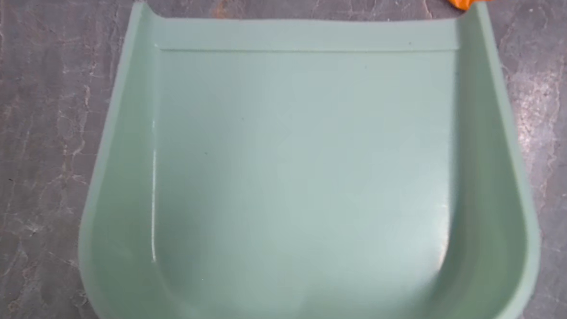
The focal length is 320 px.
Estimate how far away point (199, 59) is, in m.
0.14
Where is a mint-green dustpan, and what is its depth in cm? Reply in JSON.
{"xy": [305, 181], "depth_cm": 12.8}
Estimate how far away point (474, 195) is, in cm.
11.8
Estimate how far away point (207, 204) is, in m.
0.13
